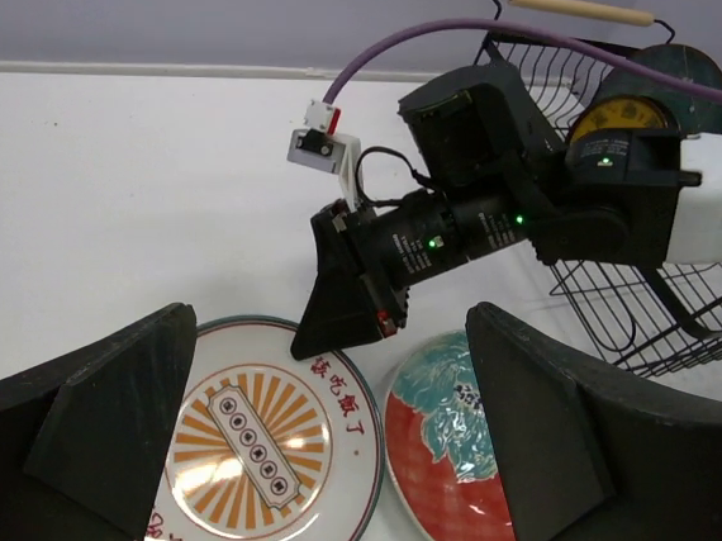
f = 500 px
Operator: In this image, is the white plate seen at (275, 468) less than 70 cm from the tips of the fingers? Return JSON.
Robot: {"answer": true}
